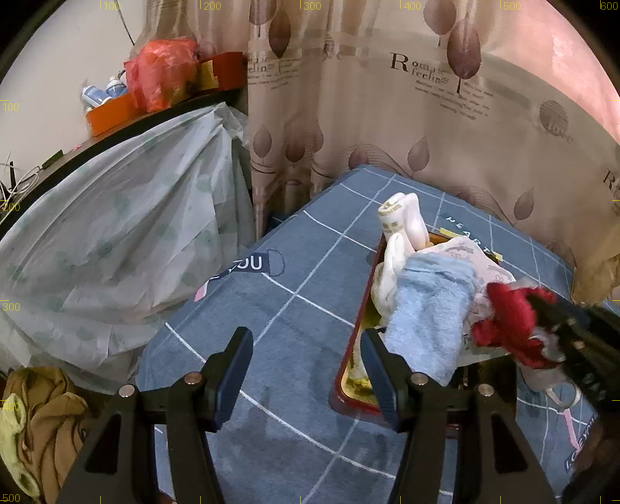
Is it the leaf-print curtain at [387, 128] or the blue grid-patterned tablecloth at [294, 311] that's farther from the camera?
leaf-print curtain
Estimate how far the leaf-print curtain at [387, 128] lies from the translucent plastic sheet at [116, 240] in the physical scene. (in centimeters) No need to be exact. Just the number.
71
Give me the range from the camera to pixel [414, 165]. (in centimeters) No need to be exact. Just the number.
49
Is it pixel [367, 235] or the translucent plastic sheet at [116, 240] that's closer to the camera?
pixel [367, 235]
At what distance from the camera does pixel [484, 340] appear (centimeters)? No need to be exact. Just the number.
14
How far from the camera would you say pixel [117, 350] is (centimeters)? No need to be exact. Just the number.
50
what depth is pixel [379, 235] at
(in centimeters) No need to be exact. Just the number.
36
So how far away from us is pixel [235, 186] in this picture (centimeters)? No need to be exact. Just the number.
69
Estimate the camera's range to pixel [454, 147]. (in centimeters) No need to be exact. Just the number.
40
